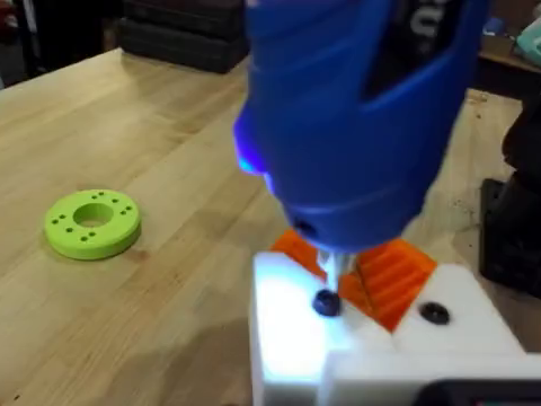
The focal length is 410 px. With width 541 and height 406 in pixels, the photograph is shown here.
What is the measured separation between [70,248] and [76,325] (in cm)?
7.4

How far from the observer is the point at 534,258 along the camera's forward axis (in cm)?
44.4

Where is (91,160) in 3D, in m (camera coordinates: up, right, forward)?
(0.053, -0.223, 0.496)

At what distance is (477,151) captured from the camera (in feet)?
2.18

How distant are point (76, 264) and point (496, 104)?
2.713 feet

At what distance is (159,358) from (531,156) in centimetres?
37.1

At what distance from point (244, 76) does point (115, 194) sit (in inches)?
17.86

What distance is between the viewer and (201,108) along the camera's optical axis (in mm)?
653

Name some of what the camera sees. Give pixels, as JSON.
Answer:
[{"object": "bright green ring-shaped disc", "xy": [92, 221]}]

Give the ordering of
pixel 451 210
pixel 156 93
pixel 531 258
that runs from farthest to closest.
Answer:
pixel 156 93, pixel 451 210, pixel 531 258

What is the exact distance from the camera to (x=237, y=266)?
1.288 feet

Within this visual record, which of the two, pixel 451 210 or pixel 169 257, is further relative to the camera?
pixel 451 210

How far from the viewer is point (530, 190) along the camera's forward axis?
430 mm

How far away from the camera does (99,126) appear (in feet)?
1.85

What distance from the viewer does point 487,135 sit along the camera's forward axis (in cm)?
71.7

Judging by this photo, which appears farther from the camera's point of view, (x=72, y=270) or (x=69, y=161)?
(x=69, y=161)

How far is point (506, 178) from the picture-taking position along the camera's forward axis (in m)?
0.61

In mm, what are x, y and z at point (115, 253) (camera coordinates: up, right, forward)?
(-47, -146, 375)
